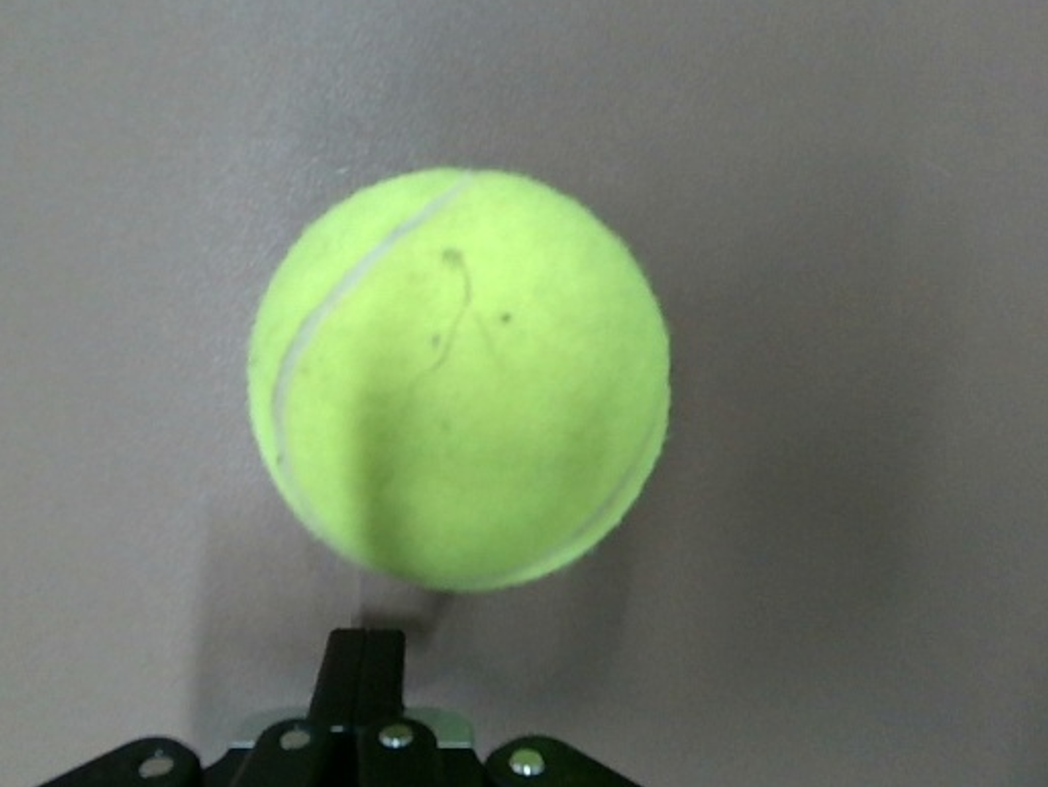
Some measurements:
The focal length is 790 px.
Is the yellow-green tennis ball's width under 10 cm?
Yes
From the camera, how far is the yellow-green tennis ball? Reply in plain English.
In this image, the depth of the yellow-green tennis ball is roughly 10.3 cm.
